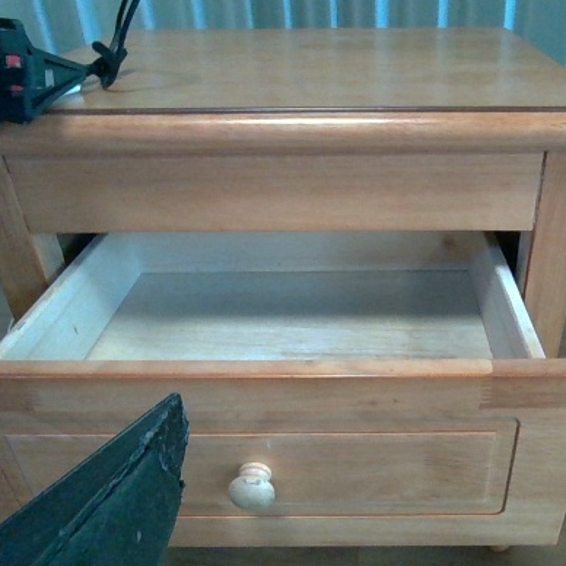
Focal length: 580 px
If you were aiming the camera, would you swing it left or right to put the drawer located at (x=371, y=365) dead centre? Right
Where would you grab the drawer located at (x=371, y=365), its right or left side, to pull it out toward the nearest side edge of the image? Right
